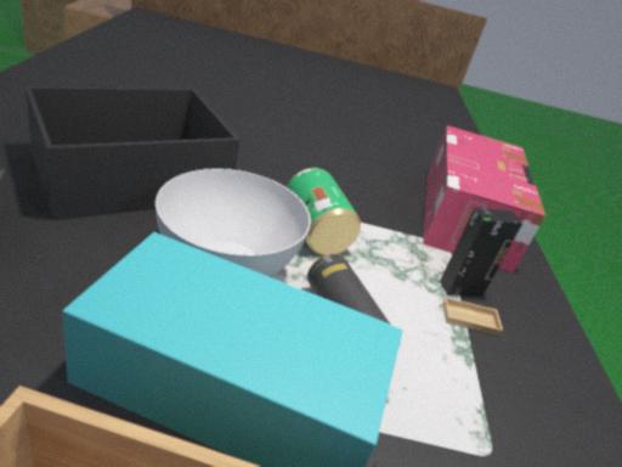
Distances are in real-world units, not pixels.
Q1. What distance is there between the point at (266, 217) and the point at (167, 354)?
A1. About 29cm.

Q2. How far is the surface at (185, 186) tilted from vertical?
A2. About 10 deg.

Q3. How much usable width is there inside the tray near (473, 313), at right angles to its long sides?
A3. About 3cm.

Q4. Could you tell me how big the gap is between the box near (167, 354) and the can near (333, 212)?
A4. About 16cm.

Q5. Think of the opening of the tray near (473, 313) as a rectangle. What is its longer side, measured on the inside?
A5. About 6cm.

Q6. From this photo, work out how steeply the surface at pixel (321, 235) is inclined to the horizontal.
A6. About 90 deg.

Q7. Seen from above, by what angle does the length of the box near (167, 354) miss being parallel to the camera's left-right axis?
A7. About 18 deg.

